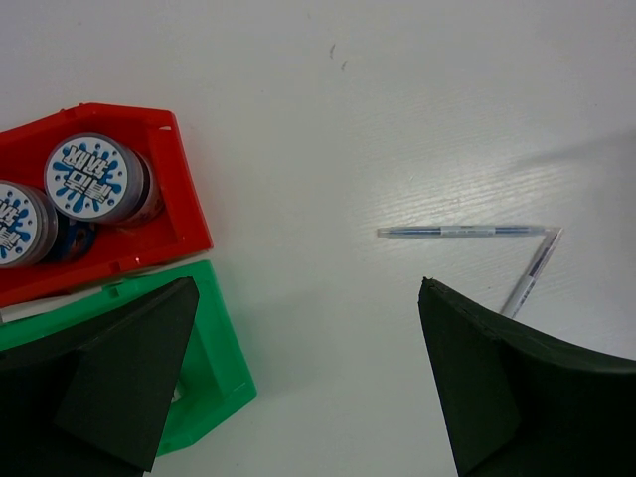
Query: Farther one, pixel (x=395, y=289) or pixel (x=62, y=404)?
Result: pixel (x=395, y=289)
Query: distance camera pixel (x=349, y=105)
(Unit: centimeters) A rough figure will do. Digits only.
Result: 35
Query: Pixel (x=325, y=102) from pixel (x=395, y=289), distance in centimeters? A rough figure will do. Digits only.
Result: 18
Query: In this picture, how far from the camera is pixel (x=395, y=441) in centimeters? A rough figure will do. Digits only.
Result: 34
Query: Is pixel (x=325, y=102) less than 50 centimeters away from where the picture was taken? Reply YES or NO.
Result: YES
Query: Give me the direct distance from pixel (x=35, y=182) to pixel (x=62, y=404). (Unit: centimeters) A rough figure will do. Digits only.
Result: 31
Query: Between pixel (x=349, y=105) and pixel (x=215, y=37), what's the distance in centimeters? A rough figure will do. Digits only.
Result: 14
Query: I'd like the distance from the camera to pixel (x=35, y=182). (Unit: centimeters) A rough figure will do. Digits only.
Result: 31
